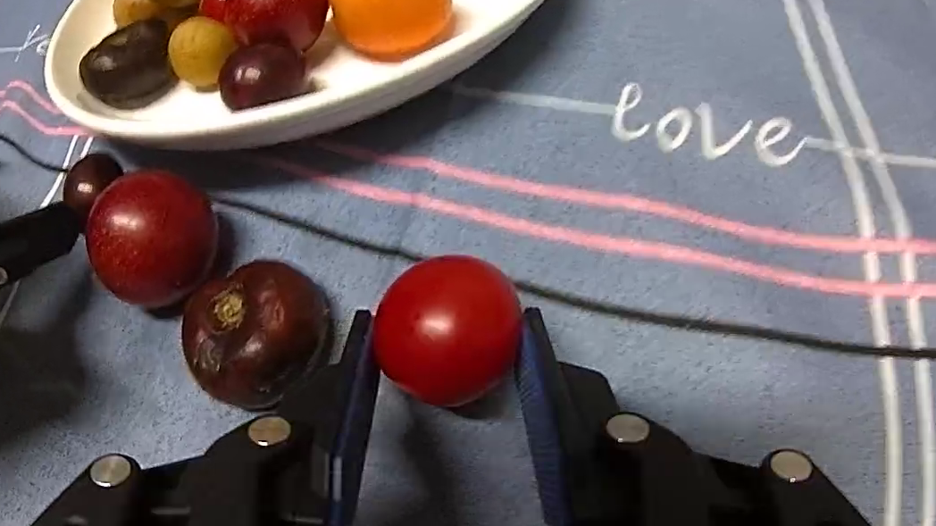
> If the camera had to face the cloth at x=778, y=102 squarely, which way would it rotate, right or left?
right
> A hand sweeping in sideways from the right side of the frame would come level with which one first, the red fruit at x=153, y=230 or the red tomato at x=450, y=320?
the red tomato
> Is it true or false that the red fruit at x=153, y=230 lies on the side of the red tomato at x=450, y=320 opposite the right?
true
